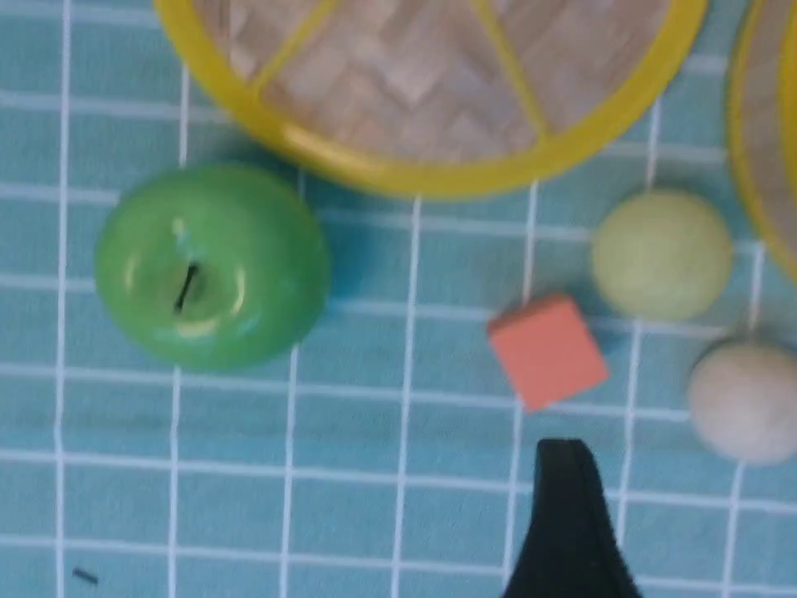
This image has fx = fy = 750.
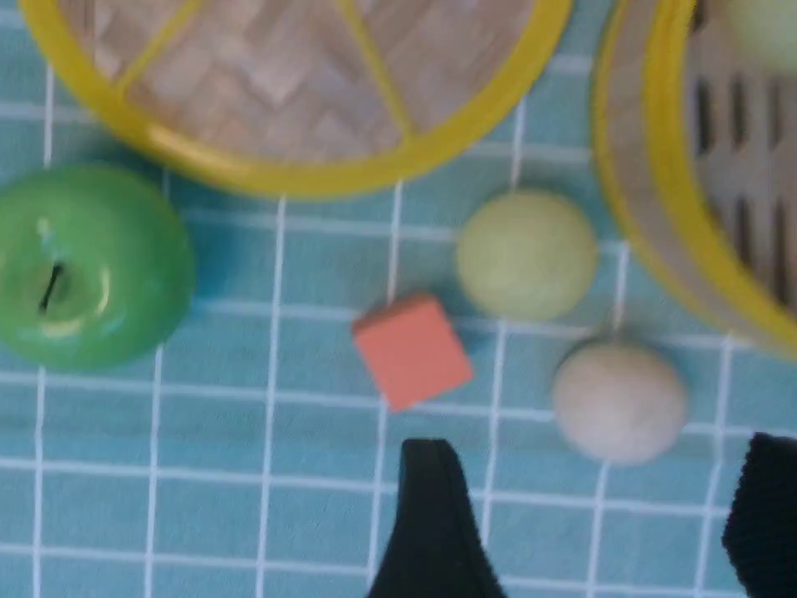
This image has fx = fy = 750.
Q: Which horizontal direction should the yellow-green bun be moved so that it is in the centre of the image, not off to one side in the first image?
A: Left.
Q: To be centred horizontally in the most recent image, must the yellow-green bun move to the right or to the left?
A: Left.
